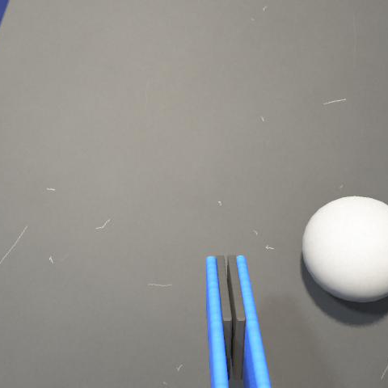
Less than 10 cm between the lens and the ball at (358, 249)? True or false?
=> False.
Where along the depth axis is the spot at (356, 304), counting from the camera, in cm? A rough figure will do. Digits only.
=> 17
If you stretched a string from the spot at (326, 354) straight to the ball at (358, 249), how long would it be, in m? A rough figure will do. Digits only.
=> 0.06
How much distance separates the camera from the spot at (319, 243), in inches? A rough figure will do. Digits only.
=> 6
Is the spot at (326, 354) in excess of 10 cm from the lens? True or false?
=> True.
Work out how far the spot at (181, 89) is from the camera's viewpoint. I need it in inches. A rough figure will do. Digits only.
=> 8
